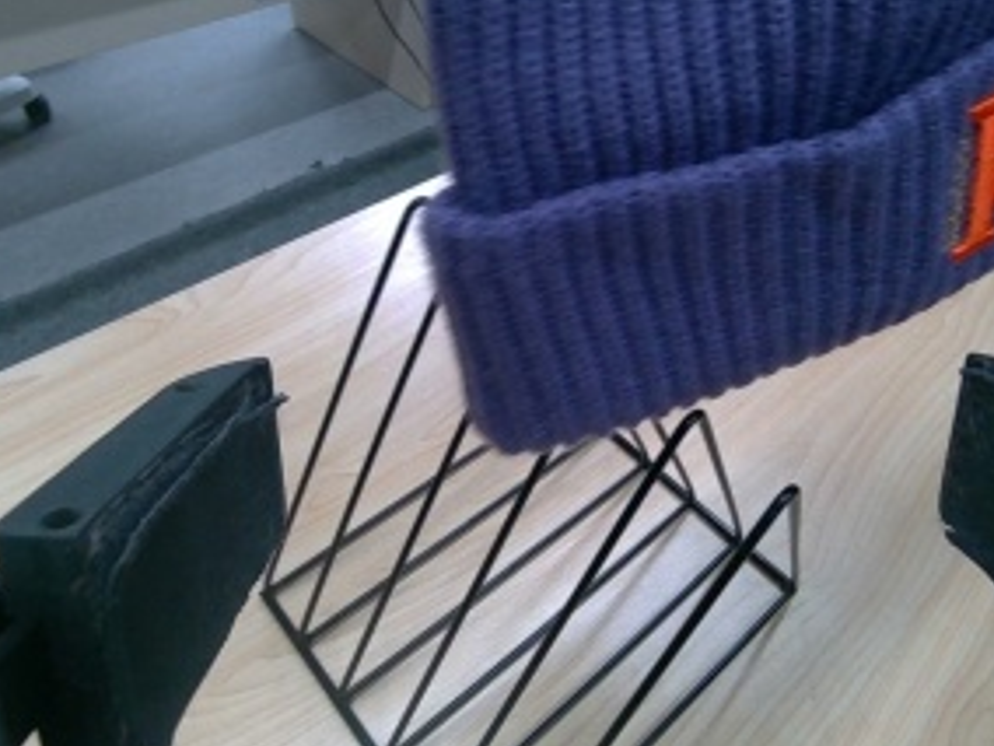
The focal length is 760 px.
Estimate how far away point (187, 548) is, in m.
0.07
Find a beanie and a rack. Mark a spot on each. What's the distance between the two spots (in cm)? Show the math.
Beanie: at (778, 117), depth ≈ 13.8 cm
Rack: at (495, 663), depth ≈ 32.6 cm
Difference in the image plane ≈ 18.7 cm
Depth difference = 32.6 − 13.8 = 18.8 cm
Distance = √(difference in the image plane² + depth difference²) = √(18.7² + 18.8²) = 26.5 cm
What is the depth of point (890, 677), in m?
0.34
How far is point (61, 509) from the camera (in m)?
0.06
